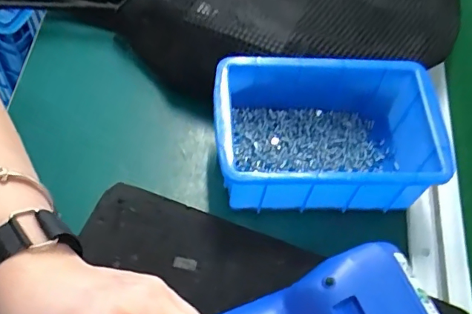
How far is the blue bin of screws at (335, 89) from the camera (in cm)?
33.7
